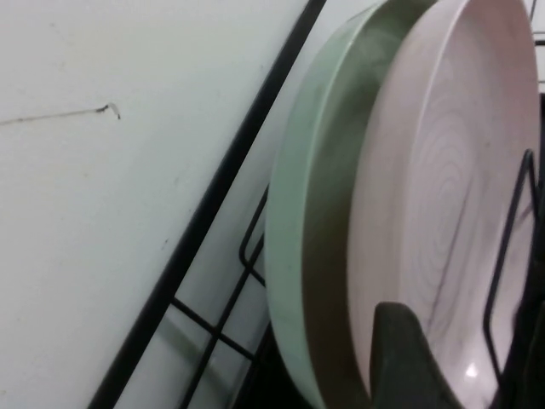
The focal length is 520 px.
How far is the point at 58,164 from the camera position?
200 mm

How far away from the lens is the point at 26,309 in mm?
201

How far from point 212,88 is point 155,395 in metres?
0.17

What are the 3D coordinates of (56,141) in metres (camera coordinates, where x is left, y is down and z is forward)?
(0.082, -0.026, 0.197)

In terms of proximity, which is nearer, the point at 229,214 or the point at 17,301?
the point at 17,301

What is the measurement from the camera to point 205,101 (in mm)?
264

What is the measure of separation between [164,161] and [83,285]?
68 mm

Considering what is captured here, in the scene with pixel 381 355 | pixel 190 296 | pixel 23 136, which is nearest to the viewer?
pixel 381 355

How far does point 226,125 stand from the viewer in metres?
0.28

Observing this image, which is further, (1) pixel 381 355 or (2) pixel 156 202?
(2) pixel 156 202

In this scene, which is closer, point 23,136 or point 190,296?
point 23,136

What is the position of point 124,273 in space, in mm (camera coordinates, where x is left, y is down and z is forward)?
(69, 30, 240)

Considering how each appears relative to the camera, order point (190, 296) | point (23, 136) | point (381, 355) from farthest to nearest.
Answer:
point (190, 296) → point (23, 136) → point (381, 355)

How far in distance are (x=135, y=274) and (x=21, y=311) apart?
0.186 ft

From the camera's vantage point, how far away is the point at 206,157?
0.27 m

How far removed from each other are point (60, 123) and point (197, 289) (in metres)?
0.12

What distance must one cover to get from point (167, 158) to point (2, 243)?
8.5cm

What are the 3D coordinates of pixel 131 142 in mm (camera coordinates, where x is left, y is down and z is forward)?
(63, -29, 228)

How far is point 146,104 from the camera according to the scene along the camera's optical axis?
0.758 feet

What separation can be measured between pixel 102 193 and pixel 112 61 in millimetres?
54

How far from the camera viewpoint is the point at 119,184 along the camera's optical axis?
22.7 cm

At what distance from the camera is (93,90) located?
0.21 metres

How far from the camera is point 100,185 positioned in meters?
0.22
